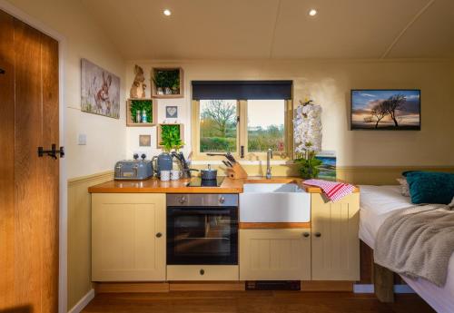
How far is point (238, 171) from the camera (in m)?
2.65
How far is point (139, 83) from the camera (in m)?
2.73
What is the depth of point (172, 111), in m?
2.79
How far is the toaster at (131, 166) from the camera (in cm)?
246.6
